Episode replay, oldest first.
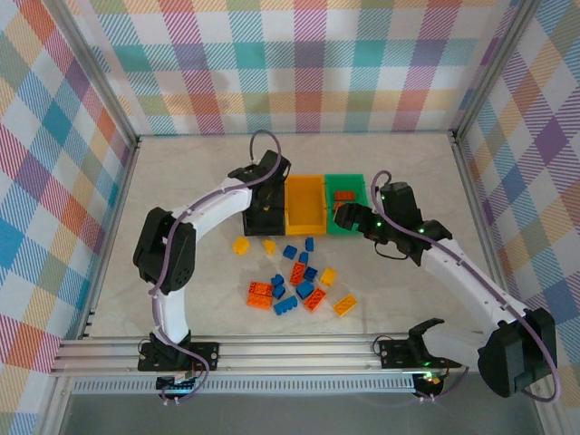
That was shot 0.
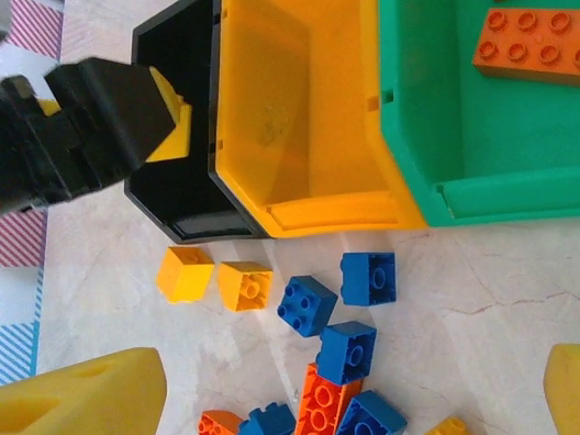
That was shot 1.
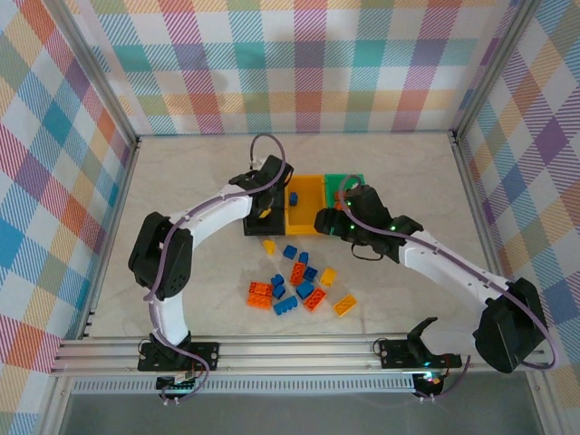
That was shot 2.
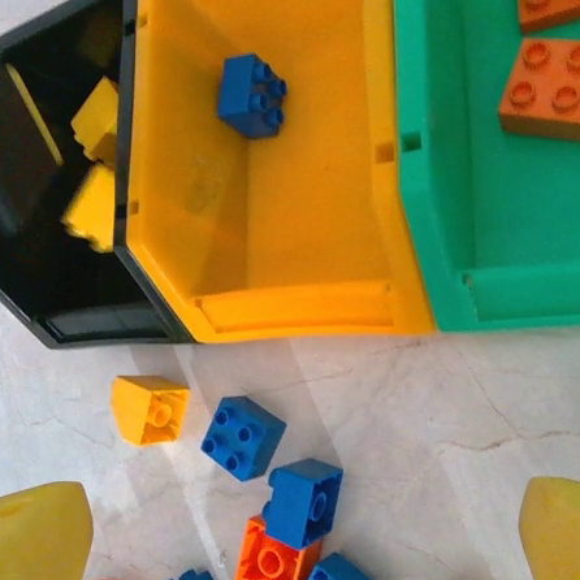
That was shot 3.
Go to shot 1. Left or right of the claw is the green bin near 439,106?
right

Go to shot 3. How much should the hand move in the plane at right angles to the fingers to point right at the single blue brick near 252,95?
2.4 centimeters to the left; 5.8 centimeters up

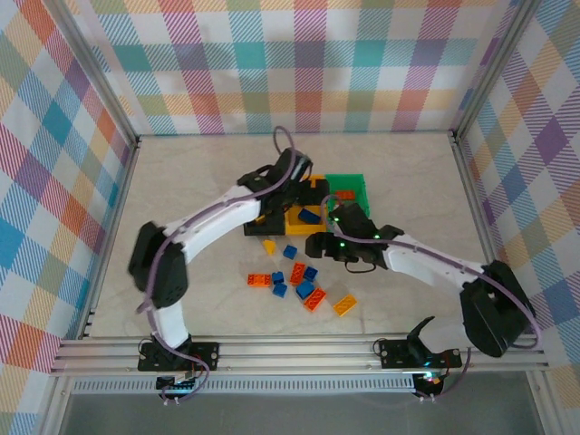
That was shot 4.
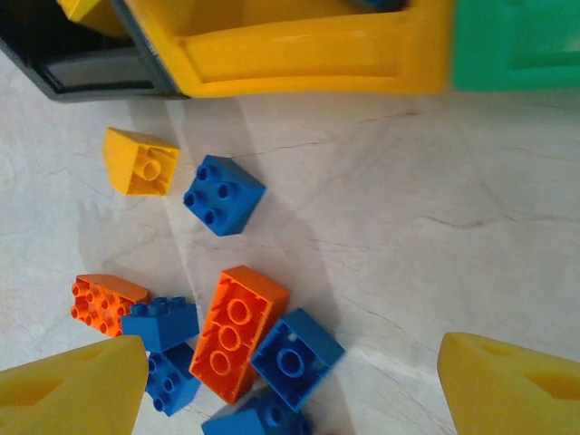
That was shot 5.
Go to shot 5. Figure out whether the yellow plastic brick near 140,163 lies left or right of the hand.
left

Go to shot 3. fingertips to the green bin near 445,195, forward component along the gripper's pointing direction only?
10.5 centimeters

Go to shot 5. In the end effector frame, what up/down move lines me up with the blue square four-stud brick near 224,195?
0.4 centimeters up

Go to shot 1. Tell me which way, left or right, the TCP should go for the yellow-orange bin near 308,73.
left

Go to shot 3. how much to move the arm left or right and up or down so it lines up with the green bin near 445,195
4.9 centimeters to the right; 3.2 centimeters up

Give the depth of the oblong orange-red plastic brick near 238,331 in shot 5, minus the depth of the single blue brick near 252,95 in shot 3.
-7.7 centimeters

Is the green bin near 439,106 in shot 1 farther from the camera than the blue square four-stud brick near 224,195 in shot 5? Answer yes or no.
yes

